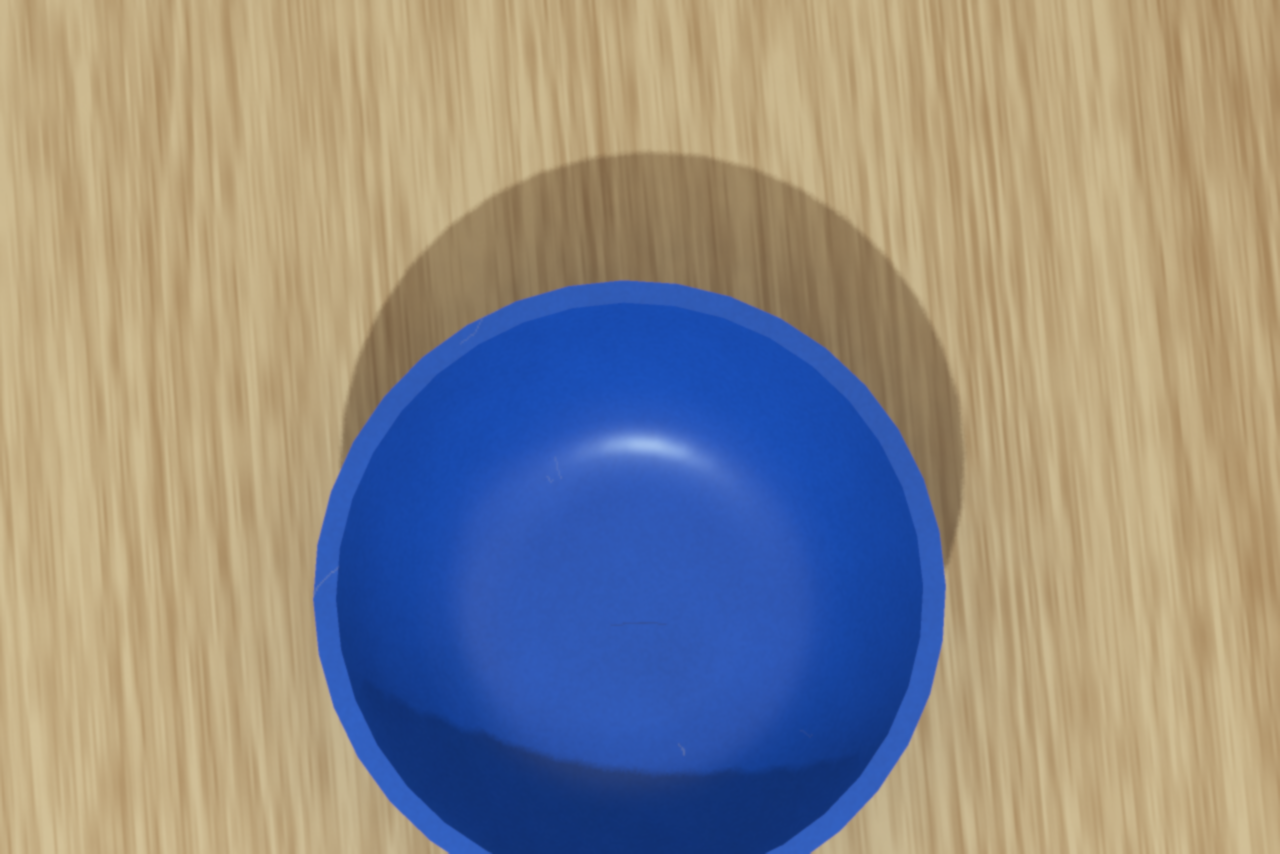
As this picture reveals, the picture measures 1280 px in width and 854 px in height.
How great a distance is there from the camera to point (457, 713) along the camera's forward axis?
22.55 inches

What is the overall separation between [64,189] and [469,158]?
0.06m

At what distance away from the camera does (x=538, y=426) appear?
57.8 centimetres

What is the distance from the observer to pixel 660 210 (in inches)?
23.25

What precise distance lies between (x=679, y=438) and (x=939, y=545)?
4.4 centimetres

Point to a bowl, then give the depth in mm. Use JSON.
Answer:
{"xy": [629, 582], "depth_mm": 580}

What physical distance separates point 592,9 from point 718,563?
0.265 ft

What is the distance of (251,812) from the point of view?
58.0 centimetres

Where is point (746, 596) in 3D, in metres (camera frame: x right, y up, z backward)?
(0.015, -0.023, -0.579)

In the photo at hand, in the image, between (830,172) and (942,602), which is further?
(830,172)

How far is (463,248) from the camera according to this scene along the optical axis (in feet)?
1.94

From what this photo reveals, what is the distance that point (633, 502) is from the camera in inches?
22.88

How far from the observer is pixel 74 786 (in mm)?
580

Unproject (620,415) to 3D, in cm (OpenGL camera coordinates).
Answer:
(-0.3, 0.2, -57.9)

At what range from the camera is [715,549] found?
580 mm
